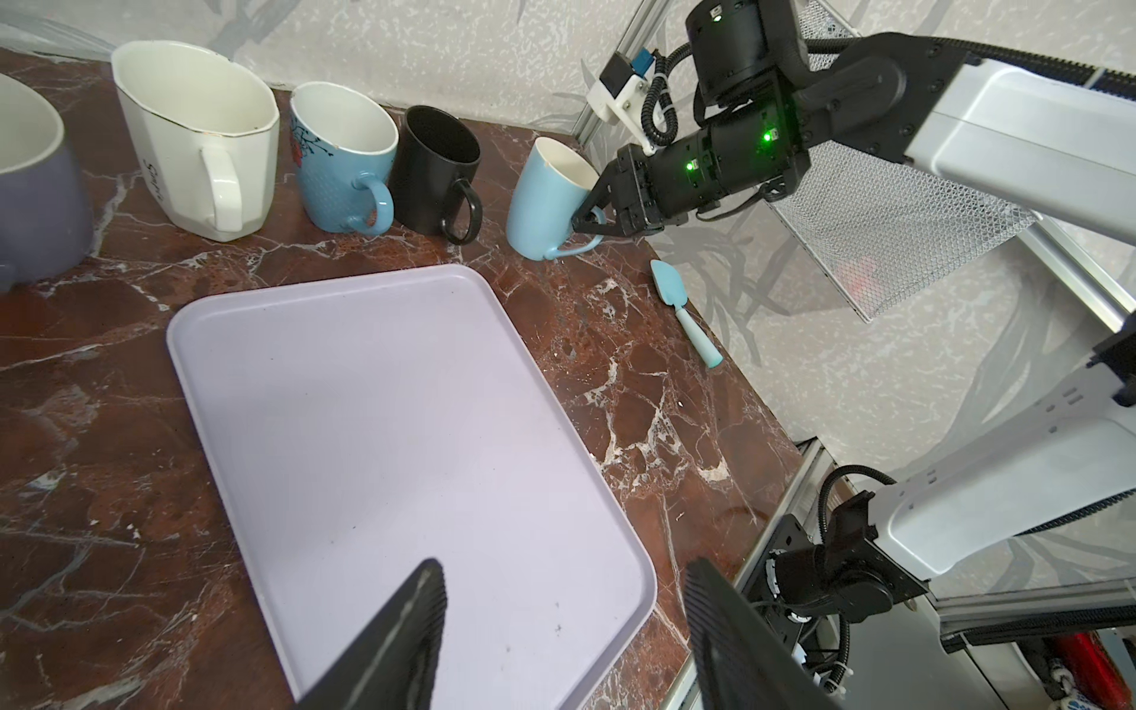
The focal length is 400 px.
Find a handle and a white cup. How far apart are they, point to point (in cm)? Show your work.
Handle: at (700, 338), depth ≈ 62.9 cm
White cup: at (199, 107), depth ≈ 29.8 cm
Gap across the image ≈ 51.0 cm
Depth gap = 62.9 − 29.8 = 33.1 cm
Total distance = √(gap across the image² + depth gap²) = √(51.0² + 33.1²) = 60.8 cm
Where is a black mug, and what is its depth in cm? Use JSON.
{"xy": [428, 198], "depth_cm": 42.3}
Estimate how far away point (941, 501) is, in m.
0.322
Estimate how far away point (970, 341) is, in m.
0.546
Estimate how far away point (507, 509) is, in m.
0.348
